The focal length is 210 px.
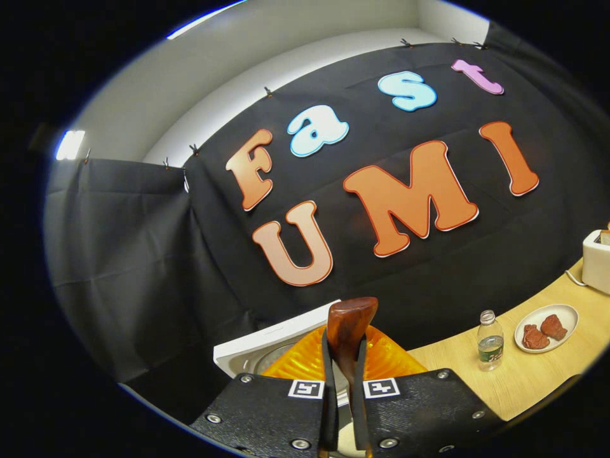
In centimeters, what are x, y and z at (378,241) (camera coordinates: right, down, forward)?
(22.4, 4.3, 59.7)

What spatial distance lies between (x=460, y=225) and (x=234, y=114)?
117.8 centimetres

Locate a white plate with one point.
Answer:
[562,310]

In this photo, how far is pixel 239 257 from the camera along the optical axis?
86.2 cm

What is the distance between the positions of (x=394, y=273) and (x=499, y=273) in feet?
1.231

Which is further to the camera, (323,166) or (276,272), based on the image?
(276,272)

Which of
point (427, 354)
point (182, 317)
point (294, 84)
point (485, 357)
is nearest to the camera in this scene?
point (485, 357)

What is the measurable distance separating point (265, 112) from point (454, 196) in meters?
0.860

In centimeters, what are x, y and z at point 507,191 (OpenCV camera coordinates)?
(62.3, -14.6, 39.1)

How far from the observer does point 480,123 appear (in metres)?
0.403

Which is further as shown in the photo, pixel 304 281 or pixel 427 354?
pixel 304 281

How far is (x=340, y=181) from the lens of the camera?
640mm

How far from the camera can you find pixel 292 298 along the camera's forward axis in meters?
0.769

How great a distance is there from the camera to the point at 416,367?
62 millimetres

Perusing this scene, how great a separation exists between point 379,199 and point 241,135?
2.350 feet

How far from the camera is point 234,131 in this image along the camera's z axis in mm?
868

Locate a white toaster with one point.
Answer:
[605,262]

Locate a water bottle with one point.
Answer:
(490, 340)

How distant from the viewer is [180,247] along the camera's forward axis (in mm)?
791

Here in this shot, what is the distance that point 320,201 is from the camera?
67.5 cm
